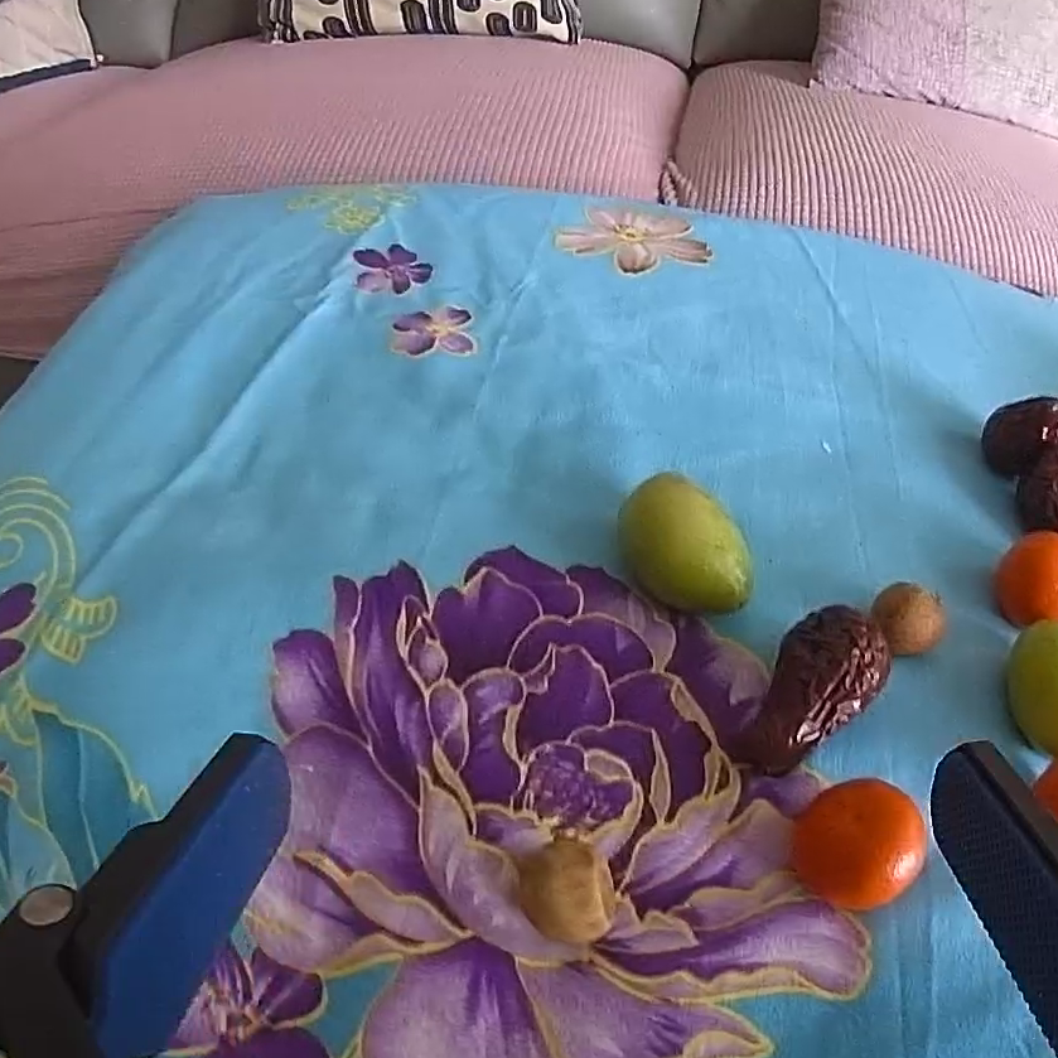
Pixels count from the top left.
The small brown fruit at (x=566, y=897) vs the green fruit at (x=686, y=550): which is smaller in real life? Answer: small brown fruit
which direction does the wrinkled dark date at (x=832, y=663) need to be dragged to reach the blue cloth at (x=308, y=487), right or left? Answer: left
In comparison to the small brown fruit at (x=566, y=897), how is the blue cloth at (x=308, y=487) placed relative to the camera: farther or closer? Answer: farther
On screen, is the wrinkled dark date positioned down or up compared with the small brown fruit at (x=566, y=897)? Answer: up
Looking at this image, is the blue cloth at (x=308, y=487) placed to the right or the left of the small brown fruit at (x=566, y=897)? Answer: left
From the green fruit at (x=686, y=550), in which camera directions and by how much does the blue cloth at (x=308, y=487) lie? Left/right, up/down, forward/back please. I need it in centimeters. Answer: left: 13.4; up: 2.1; forward: 3.3
